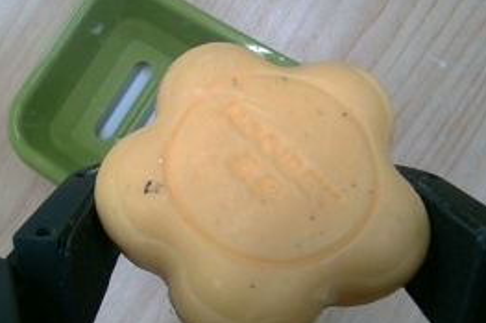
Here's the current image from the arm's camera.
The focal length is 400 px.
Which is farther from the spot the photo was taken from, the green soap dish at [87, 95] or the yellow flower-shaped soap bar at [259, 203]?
green soap dish

